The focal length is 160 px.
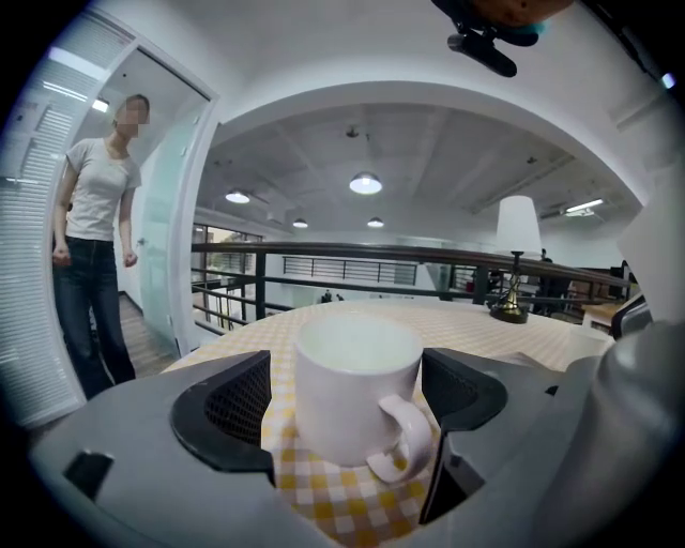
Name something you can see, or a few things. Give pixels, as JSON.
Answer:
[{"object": "handle", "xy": [405, 439]}]

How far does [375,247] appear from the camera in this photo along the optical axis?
2.414ft
